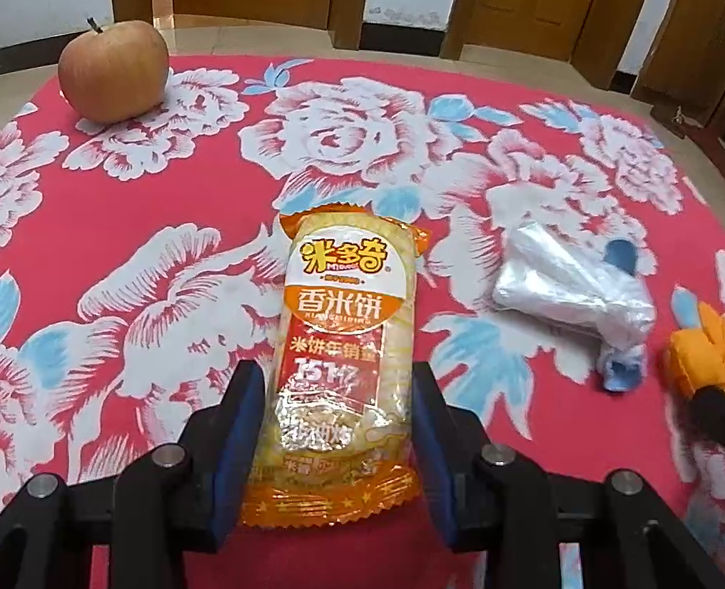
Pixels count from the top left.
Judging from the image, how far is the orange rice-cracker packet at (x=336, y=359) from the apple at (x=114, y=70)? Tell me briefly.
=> The distance is about 207 mm.
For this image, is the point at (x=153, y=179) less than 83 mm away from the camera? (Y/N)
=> N.
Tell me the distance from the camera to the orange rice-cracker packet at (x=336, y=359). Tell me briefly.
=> Its depth is about 112 mm.
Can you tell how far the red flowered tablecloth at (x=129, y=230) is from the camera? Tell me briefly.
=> Its depth is about 180 mm.
